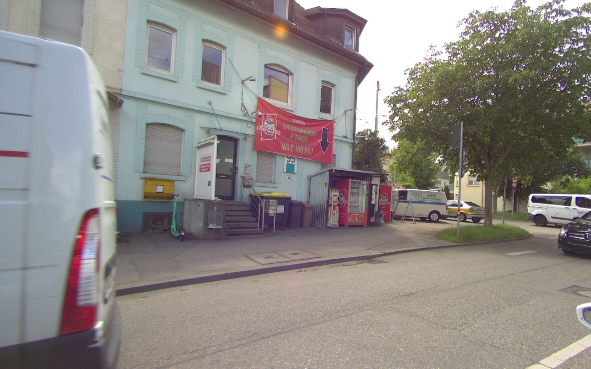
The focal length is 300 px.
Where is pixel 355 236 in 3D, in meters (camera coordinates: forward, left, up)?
(10.34, -1.97, -1.65)

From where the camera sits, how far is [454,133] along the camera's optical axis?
11.7 metres

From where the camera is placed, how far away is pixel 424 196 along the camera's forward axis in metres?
19.0

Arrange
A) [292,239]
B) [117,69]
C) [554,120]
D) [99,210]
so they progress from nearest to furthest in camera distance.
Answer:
[99,210]
[117,69]
[292,239]
[554,120]

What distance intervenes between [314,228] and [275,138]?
3728mm

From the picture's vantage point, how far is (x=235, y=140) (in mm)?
11220

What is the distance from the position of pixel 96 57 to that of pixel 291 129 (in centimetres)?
1074

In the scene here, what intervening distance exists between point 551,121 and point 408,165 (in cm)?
2603

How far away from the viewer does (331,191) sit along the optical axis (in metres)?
12.7

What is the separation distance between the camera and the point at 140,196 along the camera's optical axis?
1734mm

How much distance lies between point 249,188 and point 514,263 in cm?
835

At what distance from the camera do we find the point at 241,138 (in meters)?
11.2

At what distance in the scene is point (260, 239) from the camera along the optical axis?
8.89m

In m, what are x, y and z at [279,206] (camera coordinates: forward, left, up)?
(10.94, 0.65, -0.68)

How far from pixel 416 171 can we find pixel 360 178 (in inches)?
1025

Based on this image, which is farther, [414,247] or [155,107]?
[414,247]

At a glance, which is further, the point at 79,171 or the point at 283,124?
the point at 283,124

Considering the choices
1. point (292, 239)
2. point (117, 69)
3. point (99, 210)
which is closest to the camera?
point (99, 210)

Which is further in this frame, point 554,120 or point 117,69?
point 554,120

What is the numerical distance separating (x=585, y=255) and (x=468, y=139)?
7719 millimetres

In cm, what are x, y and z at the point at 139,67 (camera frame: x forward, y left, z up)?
(185, 97, 70)

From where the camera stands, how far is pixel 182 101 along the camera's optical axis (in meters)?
1.89

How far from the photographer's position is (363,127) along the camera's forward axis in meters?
22.5
